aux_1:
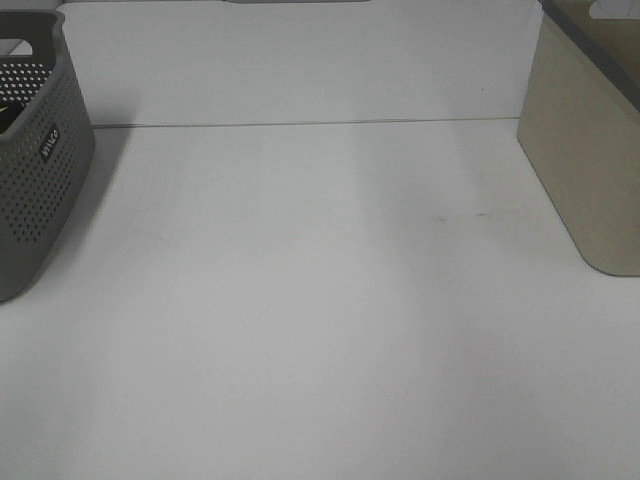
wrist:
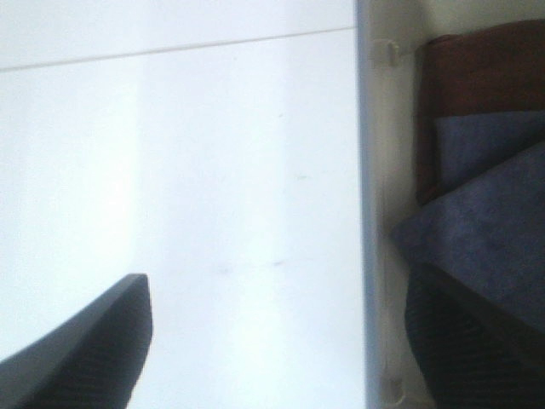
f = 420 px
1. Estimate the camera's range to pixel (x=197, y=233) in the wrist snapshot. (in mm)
425
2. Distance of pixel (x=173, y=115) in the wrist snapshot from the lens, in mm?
449
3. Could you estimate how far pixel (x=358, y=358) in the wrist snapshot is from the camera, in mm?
378
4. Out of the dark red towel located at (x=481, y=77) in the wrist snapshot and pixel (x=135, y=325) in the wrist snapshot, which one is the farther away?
dark red towel located at (x=481, y=77) in the wrist snapshot
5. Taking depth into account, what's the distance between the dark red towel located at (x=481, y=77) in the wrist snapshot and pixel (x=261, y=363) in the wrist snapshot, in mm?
319
